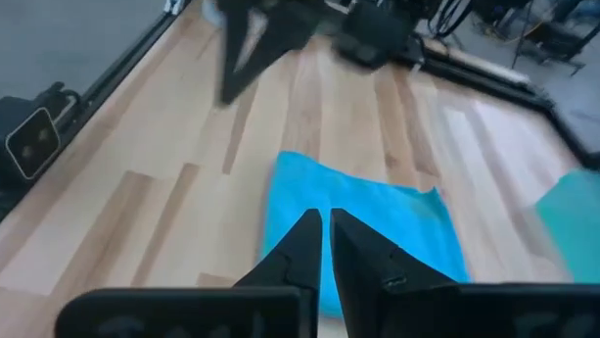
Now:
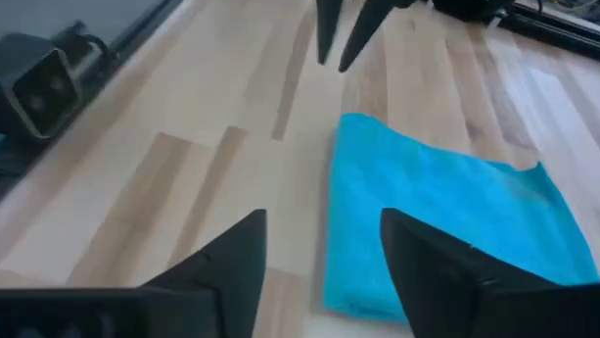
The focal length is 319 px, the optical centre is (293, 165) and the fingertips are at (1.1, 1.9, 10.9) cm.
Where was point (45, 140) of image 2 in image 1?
[31, 181]
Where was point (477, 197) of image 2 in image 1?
[384, 216]
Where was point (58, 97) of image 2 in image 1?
[44, 147]
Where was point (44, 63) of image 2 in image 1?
[33, 120]
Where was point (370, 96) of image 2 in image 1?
[306, 135]
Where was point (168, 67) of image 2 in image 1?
[134, 113]
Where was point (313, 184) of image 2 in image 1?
[253, 210]
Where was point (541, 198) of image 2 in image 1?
[435, 216]
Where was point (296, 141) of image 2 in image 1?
[240, 175]
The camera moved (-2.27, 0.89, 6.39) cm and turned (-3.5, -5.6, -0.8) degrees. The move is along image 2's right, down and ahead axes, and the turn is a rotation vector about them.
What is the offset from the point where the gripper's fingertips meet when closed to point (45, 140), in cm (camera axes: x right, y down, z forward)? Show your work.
Same point in image 1: (31, 181)
Lens distortion: small
Corrected for the turn = (31, 181) rotated by (3.5, 5.6, 0.8) degrees = (80, 158)
Parallax in x = 80 - 45 = 35 px
Pixels from centre = 80 - 293 = -213 px
Depth = (focal length * move right - pixels from centre * move ahead) / parallax = (319 * (-2.27) - (-213) * 6.39) / 35 = (-724.13 - (-1361.07)) / 35 = 636.94 / 35 = 18.2 cm
Right of the camera ≈ -14.3 cm
Down from the camera ≈ -1.5 cm
Offset = (right, down, depth) - fingertips = (-14.3, -1.5, 18.2) - (1.1, 1.9, 10.9) = (-15.4, -3.4, 7.3) cm
Would the fingertips close on that exact spot? no
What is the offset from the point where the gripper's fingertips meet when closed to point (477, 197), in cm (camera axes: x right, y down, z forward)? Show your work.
Same point in image 1: (384, 216)
Lens distortion: small
Corrected for the turn = (384, 216) rotated by (3.5, 5.6, 0.8) degrees = (417, 199)
Parallax in x = 417 - 477 = -60 px
Pixels from centre = 417 - 293 = 124 px
Depth = (focal length * move right - pixels from centre * move ahead) / parallax = (319 * (-2.27) - 124 * 6.39) / (-60) = (-724.13 - 792.36) / (-60) = -1516.49 / (-60) = 25.3 cm
Right of the camera ≈ 14.8 cm
Down from the camera ≈ 2.5 cm
Offset = (right, down, depth) - fingertips = (14.8, 2.5, 25.3) - (1.1, 1.9, 10.9) = (13.7, 0.6, 14.4) cm
Would the fingertips close on that exact spot? no
